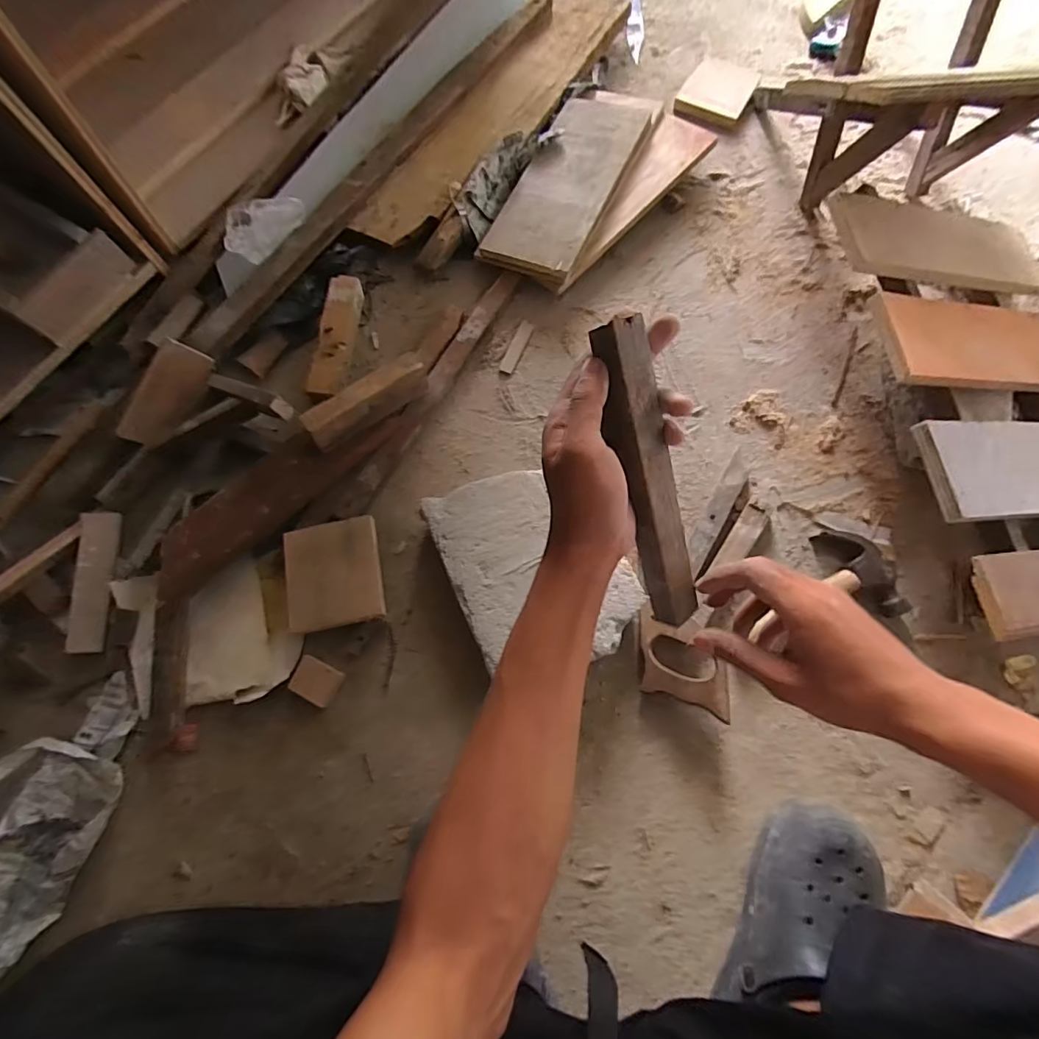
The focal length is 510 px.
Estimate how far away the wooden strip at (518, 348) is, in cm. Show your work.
Opposite edges: (529, 322), (504, 375)
Actual span ≈ 8.8 cm
Span in pixels = √((529 - 504)² + (375 - 322)²) = 59 px
Depth = focal length × actual span / span in pixels = 510 × 8.8 / 59 = 76.1 cm
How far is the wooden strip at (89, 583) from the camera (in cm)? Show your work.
Opposite edges: (102, 512), (84, 654)
Actual span ≈ 17.9 cm
Span in pixels = √((102 - 84)² + (654 - 512)²) = 143 px
Depth = focal length × actual span / span in pixels = 510 × 17.9 / 143 = 63.8 cm
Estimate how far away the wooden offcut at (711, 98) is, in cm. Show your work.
Opposite edges: (684, 81), (748, 104)
Actual span ≈ 12.0 cm
Span in pixels = √((748 - 684)² + (104 - 81)²) = 68 px
Depth = focal length × actual span / span in pixels = 510 × 12.0 / 68 = 90.0 cm
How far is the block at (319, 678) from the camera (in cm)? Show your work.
Opposite edges: (294, 670), (336, 693)
Actual span ≈ 5.8 cm
Span in pixels = √((336 - 294)² + (693 - 670)²) = 48 px
Depth = focal length × actual span / span in pixels = 510 × 5.8 / 48 = 61.6 cm
